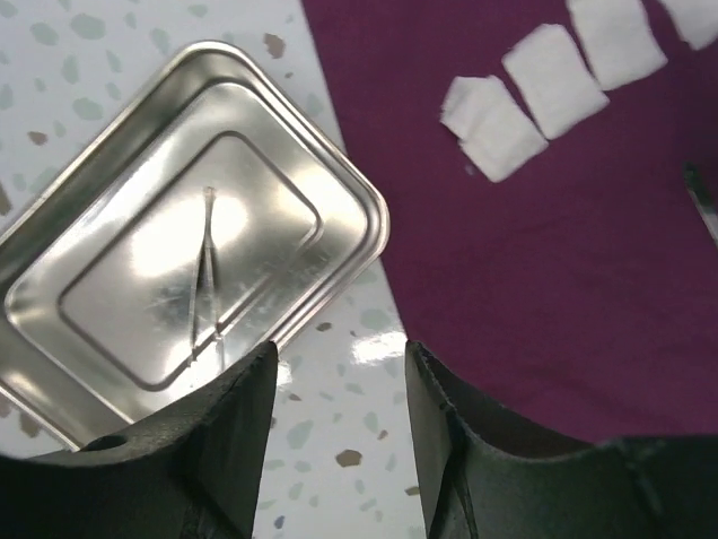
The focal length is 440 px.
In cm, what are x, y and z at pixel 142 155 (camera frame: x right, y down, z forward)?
(-14.0, -7.4, 28.7)

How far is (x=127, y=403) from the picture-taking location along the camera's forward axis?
0.997 feet

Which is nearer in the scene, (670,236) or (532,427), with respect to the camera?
(532,427)

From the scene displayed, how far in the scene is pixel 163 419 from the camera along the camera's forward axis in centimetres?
8.4

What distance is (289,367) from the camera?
1.021ft

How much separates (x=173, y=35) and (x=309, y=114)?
0.322 ft

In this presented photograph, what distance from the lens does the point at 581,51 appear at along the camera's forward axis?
0.302m

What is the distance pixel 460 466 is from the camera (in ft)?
0.232

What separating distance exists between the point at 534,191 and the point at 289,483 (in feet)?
0.904

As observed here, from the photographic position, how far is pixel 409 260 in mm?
309

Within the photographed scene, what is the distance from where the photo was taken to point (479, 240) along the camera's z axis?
0.311 meters

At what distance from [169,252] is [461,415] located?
0.260 meters

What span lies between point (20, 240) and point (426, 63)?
0.898ft

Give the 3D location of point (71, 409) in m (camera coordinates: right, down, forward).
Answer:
(-0.197, 0.096, 0.301)

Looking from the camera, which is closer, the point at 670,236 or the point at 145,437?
the point at 145,437

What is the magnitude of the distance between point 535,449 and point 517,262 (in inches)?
10.62

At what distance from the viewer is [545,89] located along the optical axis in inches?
11.92

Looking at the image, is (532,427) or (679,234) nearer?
(532,427)

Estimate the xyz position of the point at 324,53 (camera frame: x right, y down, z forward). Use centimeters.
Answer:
(-2.3, -14.2, 28.9)

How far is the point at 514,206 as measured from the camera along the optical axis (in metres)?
0.310

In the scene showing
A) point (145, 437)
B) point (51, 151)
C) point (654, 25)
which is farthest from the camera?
point (654, 25)

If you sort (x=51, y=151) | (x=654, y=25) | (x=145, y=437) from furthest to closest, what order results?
1. (x=654, y=25)
2. (x=51, y=151)
3. (x=145, y=437)

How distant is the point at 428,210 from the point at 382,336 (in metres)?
0.094
